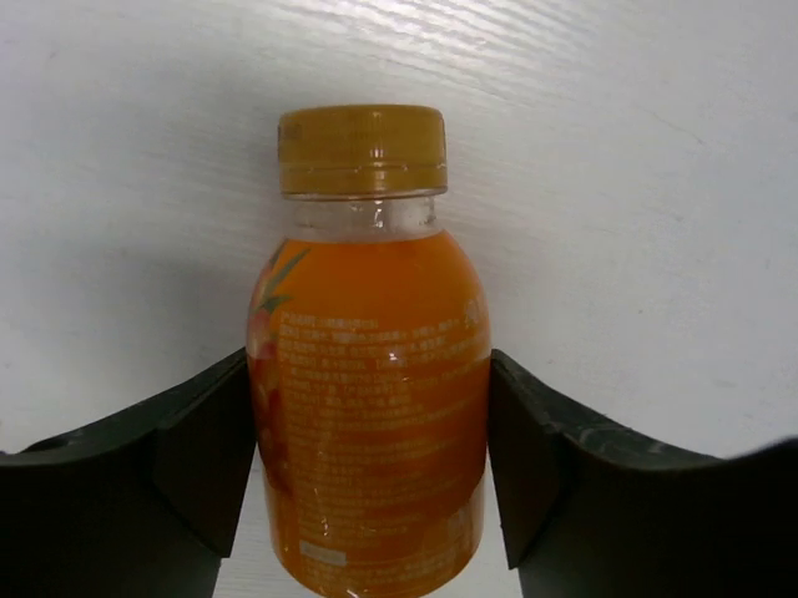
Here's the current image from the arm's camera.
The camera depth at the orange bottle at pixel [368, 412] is 0.103 m.
